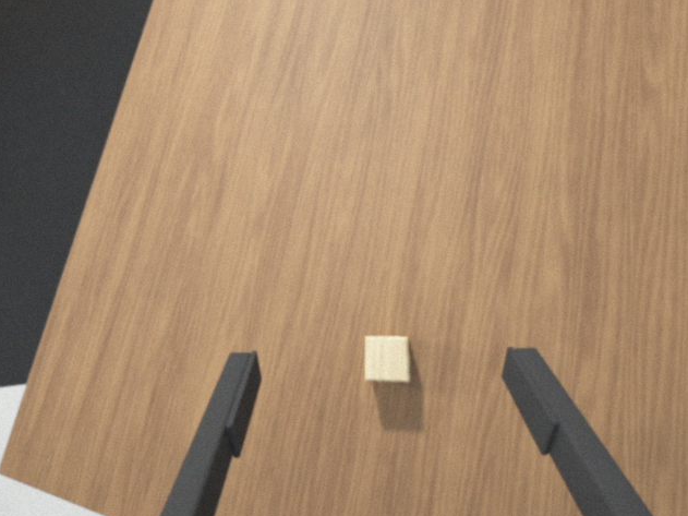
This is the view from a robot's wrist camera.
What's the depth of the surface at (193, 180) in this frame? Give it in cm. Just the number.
29.5
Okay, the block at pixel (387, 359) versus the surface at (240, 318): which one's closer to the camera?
block at pixel (387, 359)
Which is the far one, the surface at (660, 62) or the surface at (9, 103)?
surface at (9, 103)
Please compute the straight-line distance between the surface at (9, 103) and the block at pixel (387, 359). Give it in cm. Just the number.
55.3
